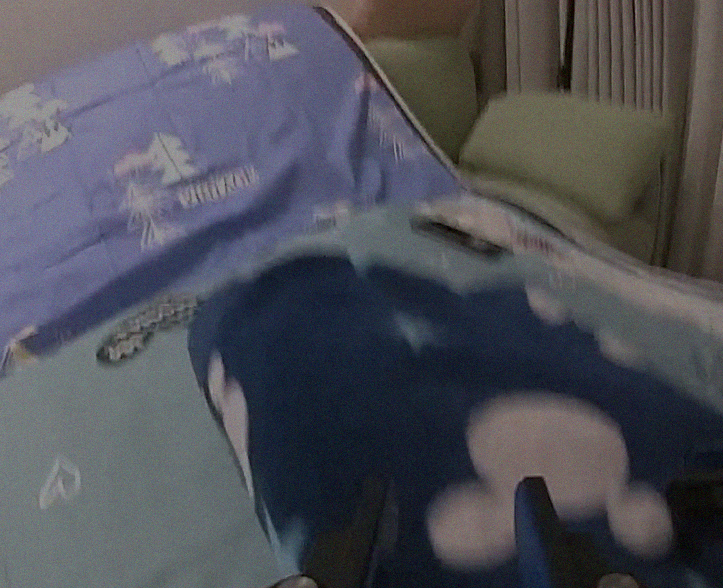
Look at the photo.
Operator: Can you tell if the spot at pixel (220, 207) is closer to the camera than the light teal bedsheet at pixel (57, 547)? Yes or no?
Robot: No
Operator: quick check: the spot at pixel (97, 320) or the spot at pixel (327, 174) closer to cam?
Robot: The spot at pixel (97, 320)
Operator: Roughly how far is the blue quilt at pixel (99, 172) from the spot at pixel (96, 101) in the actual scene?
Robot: 0.242 meters
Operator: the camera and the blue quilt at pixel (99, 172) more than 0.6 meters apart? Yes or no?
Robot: Yes
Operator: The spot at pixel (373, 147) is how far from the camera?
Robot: 1.108 meters
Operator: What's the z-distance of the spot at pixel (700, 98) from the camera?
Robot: 0.944 meters
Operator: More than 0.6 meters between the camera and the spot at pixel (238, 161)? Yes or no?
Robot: Yes
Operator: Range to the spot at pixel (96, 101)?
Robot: 1.022 meters
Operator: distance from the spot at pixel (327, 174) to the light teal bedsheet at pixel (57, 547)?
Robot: 0.862 meters
